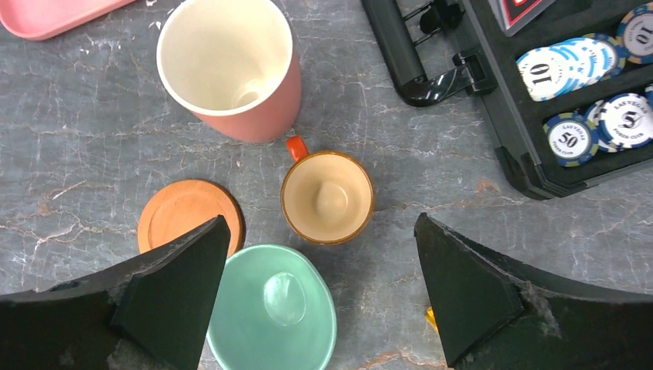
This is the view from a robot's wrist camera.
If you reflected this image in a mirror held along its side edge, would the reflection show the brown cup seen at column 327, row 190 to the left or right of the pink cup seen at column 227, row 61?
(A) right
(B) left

(B) left

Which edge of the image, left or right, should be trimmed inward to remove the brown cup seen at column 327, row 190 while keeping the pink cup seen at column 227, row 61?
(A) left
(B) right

(B) right

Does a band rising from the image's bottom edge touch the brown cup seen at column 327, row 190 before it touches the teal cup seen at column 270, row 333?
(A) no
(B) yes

(A) no

